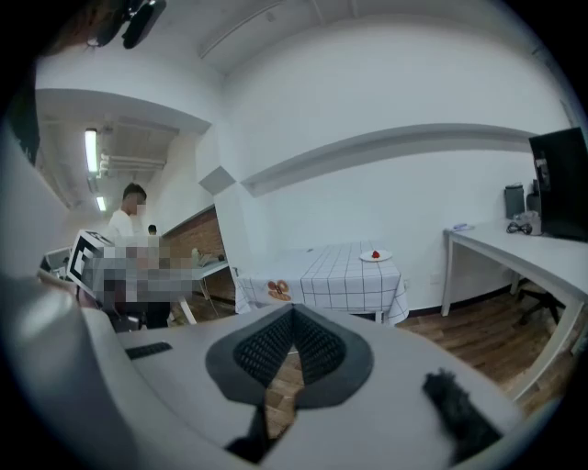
1. Estimate the true distance between point (254, 137) and the small white plate at (376, 258).
A: 0.91 m B: 1.29 m
B
2. the depth at point (290, 182)?
A: 1.14 m B: 1.83 m
A
3. Which one is closer to the lens, the small white plate at (376, 258) or point (290, 262), in this image?
A: point (290, 262) B: the small white plate at (376, 258)
B
